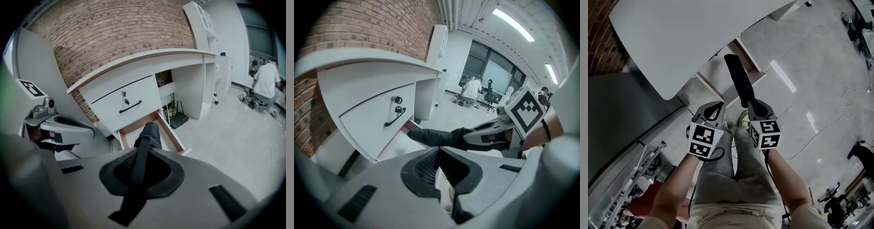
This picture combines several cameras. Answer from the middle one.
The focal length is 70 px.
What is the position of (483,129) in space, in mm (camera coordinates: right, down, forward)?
(110, 36, 138)

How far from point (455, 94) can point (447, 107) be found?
4.596 ft

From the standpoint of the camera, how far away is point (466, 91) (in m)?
1.781

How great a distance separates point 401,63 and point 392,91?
8.8 centimetres

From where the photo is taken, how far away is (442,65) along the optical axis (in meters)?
2.355

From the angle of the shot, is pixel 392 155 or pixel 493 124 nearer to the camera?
pixel 493 124

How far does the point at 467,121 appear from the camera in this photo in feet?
4.526

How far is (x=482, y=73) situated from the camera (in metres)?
2.429

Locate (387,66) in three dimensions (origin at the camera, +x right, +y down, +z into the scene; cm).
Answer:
(-11.9, -11.6, 12.4)

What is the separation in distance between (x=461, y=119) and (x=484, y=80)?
2.693 m

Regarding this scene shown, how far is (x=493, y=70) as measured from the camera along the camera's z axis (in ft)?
7.424

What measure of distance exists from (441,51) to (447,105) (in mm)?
1437

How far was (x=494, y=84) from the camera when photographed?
101.31 inches

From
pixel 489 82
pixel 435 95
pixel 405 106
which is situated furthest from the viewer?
pixel 489 82

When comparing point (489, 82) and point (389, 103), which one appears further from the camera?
point (489, 82)

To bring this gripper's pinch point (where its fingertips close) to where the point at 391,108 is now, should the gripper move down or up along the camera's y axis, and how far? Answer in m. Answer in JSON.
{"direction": "up", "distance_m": 0.073}

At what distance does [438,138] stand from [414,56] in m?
1.421

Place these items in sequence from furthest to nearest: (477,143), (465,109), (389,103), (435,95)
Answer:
(465,109) → (435,95) → (389,103) → (477,143)

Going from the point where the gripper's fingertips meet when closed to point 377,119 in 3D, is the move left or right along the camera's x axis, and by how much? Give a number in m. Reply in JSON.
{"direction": "left", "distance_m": 0.166}

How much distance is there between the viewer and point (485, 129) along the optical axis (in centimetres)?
13.4

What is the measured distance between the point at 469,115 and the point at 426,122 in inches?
45.16

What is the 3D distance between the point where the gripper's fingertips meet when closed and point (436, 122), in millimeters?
1030

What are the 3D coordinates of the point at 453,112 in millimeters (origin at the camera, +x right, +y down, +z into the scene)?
(380, -25, 1528)

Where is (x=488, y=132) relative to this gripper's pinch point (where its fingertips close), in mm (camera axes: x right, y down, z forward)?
(96, -17, 4)

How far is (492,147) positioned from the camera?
13.8 cm

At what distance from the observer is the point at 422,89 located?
0.828 meters
